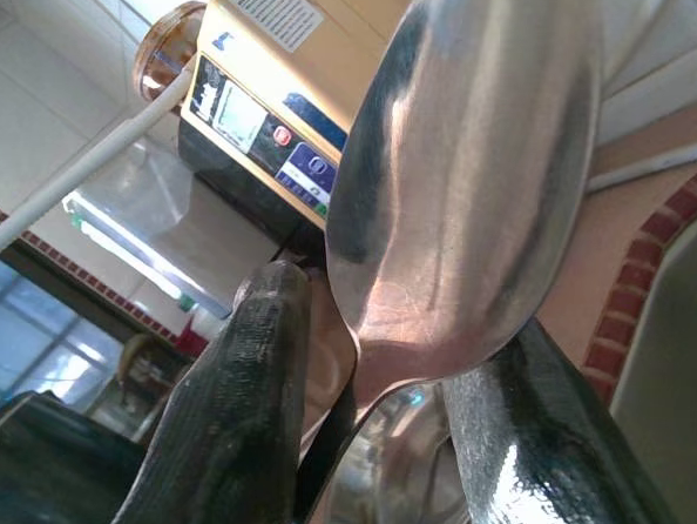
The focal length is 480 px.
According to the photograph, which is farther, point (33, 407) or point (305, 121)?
point (33, 407)

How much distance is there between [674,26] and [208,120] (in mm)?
344

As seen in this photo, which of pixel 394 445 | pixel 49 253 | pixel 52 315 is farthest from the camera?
pixel 52 315

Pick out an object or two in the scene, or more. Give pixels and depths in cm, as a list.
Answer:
- shiny metal spoon (466, 183): 7.6 cm

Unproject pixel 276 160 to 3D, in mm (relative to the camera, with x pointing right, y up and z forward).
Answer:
(-59, 83, 380)

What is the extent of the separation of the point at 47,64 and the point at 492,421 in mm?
1144

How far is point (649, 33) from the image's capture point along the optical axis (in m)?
0.314

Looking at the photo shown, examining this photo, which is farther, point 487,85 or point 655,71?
point 655,71

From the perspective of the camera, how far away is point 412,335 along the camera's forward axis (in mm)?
77

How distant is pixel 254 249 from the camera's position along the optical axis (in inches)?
20.58

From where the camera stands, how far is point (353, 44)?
31.3 cm

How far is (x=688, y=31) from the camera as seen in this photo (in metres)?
0.301

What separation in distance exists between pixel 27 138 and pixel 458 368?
1071mm

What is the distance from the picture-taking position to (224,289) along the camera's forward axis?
0.506m

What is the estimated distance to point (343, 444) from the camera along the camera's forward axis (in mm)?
76

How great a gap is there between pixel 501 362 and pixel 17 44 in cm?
117.6

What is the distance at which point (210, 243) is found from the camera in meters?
0.509

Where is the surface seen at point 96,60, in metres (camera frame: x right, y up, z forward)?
(-0.480, 0.384, 0.883)
